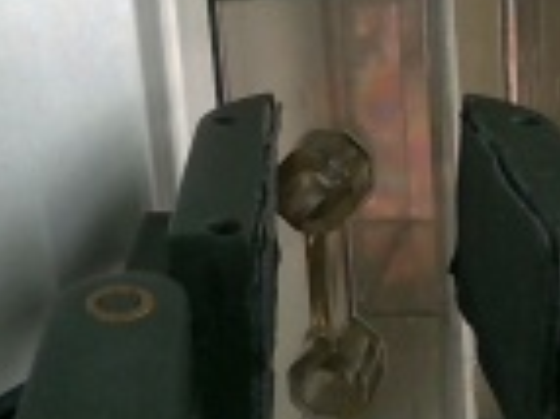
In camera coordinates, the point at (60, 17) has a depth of 3.6 inches.
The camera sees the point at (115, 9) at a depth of 4.0 inches.
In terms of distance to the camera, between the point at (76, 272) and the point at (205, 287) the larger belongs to the point at (76, 272).
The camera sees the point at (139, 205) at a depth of 3.8 inches.
